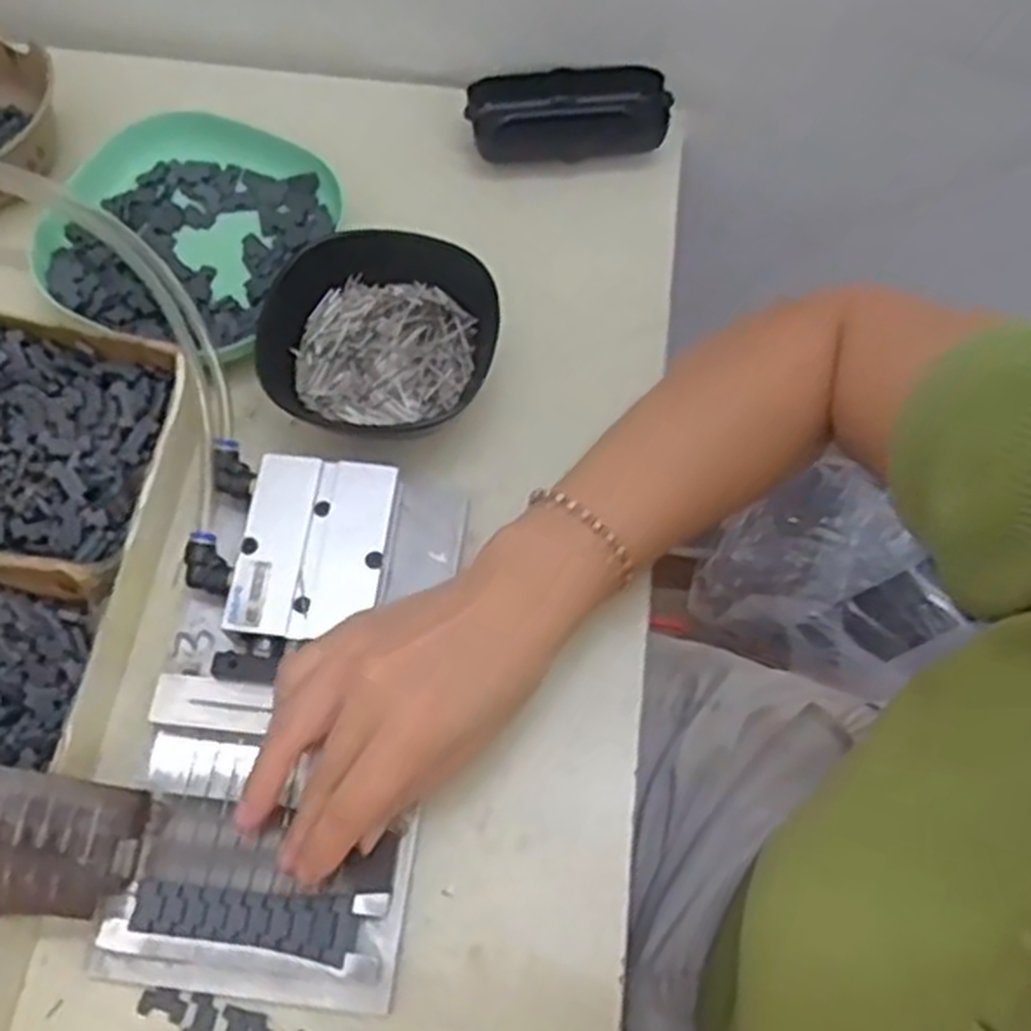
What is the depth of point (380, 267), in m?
0.45
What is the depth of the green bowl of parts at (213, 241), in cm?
50.8
